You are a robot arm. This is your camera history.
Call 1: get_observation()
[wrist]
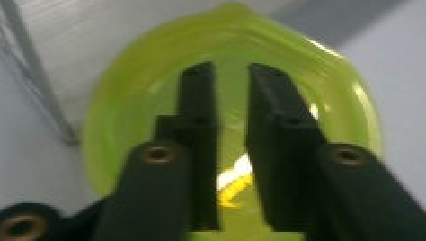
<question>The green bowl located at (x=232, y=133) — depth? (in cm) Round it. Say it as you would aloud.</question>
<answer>seventeen centimetres</answer>
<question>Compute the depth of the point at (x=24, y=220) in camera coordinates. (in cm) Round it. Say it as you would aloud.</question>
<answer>six centimetres</answer>
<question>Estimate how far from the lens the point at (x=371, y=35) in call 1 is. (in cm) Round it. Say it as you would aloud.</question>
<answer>twenty-six centimetres</answer>
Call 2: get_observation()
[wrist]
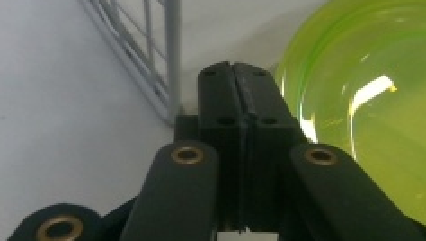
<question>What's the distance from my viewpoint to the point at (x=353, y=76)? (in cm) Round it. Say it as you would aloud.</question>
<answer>seventeen centimetres</answer>
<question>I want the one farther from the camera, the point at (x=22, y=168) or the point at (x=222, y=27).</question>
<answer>the point at (x=222, y=27)</answer>
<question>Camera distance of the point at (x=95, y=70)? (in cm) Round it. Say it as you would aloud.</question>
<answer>seventeen centimetres</answer>
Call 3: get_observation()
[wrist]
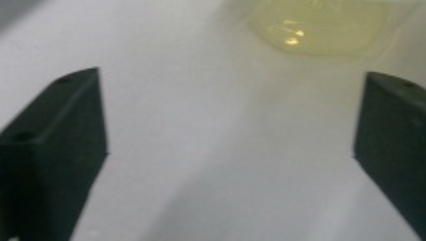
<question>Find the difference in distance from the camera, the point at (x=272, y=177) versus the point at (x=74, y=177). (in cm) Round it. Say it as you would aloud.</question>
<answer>seven centimetres</answer>
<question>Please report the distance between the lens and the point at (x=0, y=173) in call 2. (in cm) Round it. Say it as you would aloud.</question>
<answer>fourteen centimetres</answer>
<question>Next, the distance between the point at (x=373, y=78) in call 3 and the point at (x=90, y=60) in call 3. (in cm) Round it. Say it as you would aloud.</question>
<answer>thirteen centimetres</answer>
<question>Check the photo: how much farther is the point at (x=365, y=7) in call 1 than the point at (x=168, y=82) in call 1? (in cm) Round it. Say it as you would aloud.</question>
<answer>twelve centimetres</answer>
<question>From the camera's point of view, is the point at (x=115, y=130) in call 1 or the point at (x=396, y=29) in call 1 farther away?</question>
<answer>the point at (x=396, y=29) in call 1</answer>
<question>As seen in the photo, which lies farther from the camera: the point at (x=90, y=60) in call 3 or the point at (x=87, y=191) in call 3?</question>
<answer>the point at (x=90, y=60) in call 3</answer>
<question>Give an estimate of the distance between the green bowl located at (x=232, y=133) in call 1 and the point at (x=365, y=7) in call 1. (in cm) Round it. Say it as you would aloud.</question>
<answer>seventeen centimetres</answer>
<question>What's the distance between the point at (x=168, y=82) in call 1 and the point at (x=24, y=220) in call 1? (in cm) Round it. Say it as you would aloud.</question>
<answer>ten centimetres</answer>
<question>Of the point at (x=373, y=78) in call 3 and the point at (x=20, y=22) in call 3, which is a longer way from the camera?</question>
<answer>the point at (x=20, y=22) in call 3</answer>
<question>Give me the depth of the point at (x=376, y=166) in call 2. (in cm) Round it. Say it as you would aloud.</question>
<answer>sixteen centimetres</answer>
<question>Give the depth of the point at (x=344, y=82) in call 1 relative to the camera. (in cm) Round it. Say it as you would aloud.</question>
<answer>sixteen centimetres</answer>
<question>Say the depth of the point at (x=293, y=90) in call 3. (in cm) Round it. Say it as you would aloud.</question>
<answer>seventeen centimetres</answer>
